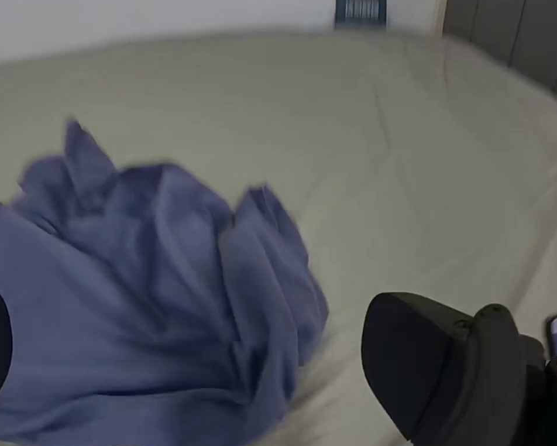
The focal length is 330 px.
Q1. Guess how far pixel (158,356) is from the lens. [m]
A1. 0.249 meters

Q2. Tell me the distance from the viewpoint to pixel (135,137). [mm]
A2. 439 millimeters

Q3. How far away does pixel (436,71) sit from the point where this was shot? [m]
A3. 0.650 meters

